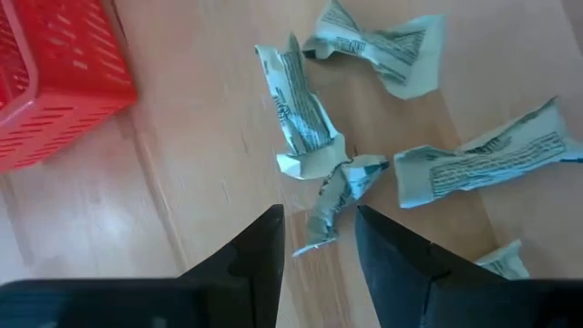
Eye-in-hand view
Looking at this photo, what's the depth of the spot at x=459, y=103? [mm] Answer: 109 mm
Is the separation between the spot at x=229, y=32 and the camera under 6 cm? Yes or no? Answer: No
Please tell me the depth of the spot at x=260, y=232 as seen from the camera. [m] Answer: 0.081 m
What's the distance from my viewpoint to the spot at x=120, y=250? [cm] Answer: 16.4 cm
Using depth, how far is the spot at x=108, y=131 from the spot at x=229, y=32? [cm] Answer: 8.7 cm
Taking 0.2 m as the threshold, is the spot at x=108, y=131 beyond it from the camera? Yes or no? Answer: No
